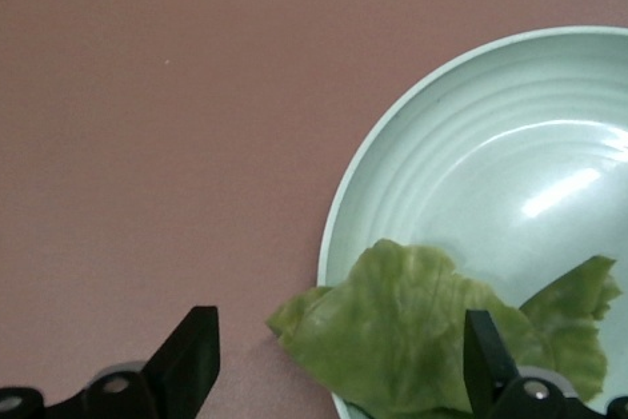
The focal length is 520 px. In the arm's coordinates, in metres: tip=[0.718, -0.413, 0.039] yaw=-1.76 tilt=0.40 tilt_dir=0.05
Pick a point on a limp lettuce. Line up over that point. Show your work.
Limp lettuce: pixel (379, 338)
Where the gripper would land: (341, 342)
Offset right in the picture ≈ 0.012 m
Offset up in the picture ≈ 0.001 m
Picture right, in the arm's axes = (cos(yaw), sin(yaw)) = (cos(-1.76), sin(-1.76)) = (-0.188, -0.982)
Picture up, in the arm's axes = (-sin(yaw), cos(yaw)) = (0.982, -0.188)
Move = offset right · picture right + offset up · picture up = 0.012 · (-0.188, -0.982) + 0.001 · (0.982, -0.188) = (-0.001, -0.012) m
New position = tip + move = (0.718, -0.413) + (-0.001, -0.012) = (0.717, -0.425) m
Distance to move = √((-0.001)² + (-0.012)²) = 0.012 m
Lined up already (within 0.02 m)? 0.012 < 0.02, so yes
